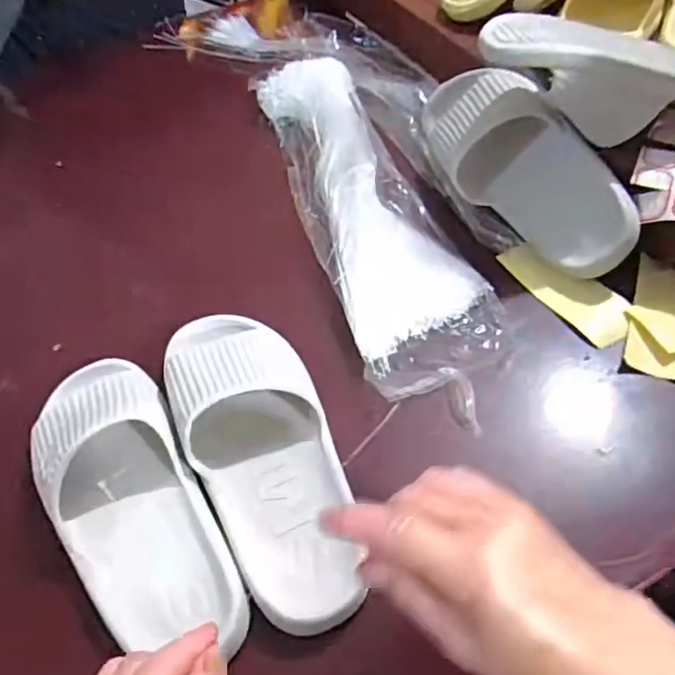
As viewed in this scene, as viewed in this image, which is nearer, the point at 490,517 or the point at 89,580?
the point at 490,517

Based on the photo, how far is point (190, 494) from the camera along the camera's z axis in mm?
422

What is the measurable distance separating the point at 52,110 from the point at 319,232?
74.7 cm

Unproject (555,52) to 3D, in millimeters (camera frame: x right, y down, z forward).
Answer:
(170, -222, 463)

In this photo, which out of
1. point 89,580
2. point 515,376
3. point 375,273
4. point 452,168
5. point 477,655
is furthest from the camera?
point 452,168

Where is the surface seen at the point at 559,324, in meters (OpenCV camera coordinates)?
(0.193, -0.012, 0.515)

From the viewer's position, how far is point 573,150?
53.2 centimetres

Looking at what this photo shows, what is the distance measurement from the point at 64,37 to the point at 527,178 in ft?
2.79

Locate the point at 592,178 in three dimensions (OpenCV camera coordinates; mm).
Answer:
(224, -140, 521)

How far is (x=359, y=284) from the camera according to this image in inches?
21.03

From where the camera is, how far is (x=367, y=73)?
2.523 ft

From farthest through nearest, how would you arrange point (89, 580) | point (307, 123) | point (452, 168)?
point (307, 123) > point (452, 168) > point (89, 580)

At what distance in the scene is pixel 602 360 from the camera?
1.625 ft

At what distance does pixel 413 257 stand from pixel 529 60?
7.33 inches

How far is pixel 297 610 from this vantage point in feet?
1.24

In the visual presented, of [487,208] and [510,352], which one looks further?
[487,208]

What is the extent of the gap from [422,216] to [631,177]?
190mm

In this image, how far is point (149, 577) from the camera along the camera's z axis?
39.4 centimetres

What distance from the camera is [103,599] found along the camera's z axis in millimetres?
381

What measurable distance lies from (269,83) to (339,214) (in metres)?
0.26

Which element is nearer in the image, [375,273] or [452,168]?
[375,273]

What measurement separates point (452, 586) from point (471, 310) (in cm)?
31.6

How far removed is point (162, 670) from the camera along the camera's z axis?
256 millimetres
